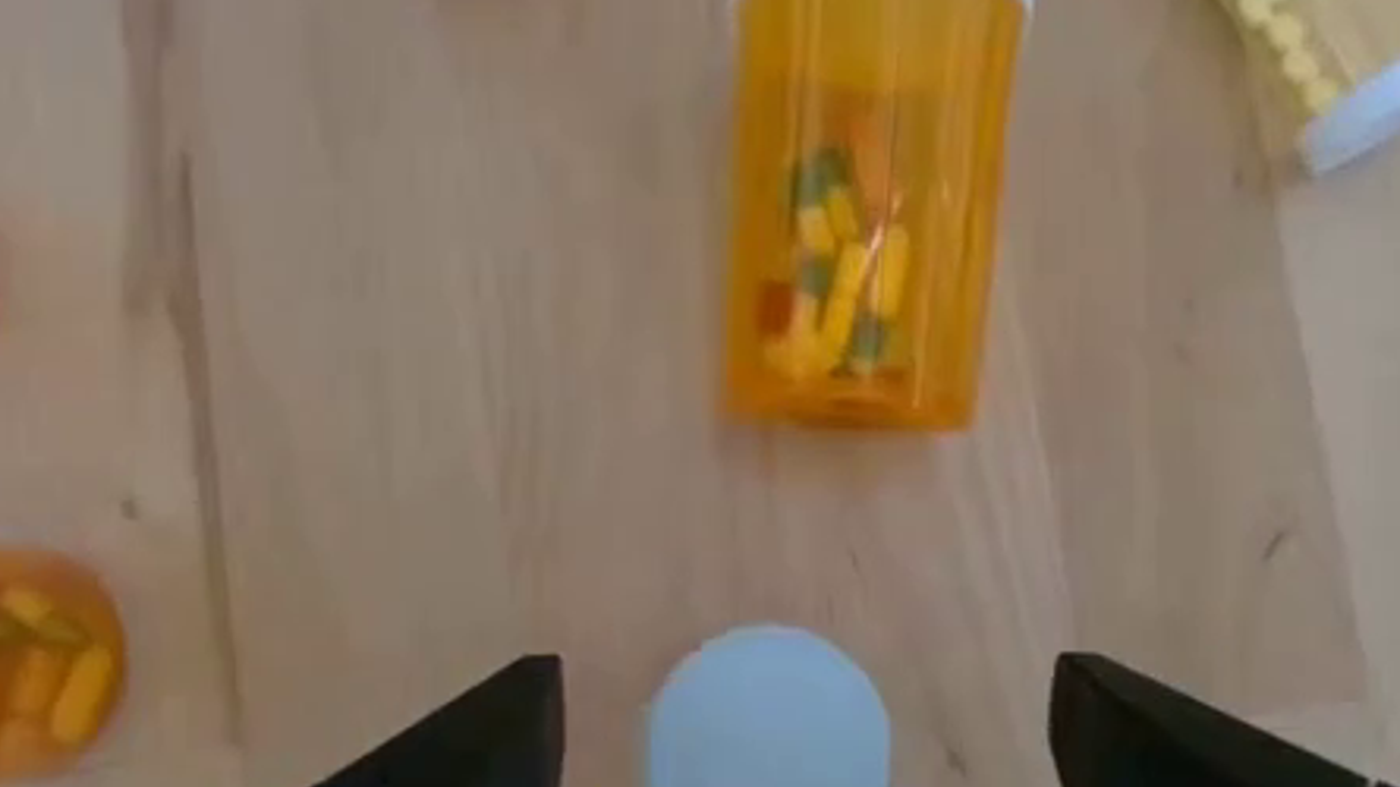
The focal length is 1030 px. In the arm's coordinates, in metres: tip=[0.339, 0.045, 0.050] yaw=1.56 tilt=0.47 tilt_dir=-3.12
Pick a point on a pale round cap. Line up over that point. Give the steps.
Pale round cap: pixel (766, 747)
Spot straight below the gripper: (804, 694)
Error right in the picture ≈ -0.005 m
Error up in the picture ≈ -0.005 m
Picture right, in the arm's axes = (cos(yaw), sin(yaw)) = (cos(1.56), sin(1.56)) = (0.011, 1.000)
Picture up, in the arm's axes = (-sin(yaw), cos(yaw)) = (-1.000, 0.011)
Move = error right * picture right + error up * picture up = -0.005 * (0.011, 1.000) + (-0.005) * (-1.000, 0.011) = (0.005, -0.005) m
Goal = tip + move = (0.339, 0.045) + (0.005, -0.005) = (0.344, 0.040) m
Distance to move = sqrt(0.005^2 + (-0.005)^2) = 0.007 m
Lined up already (within 0.02 m)? 0.007 < 0.02, so yes
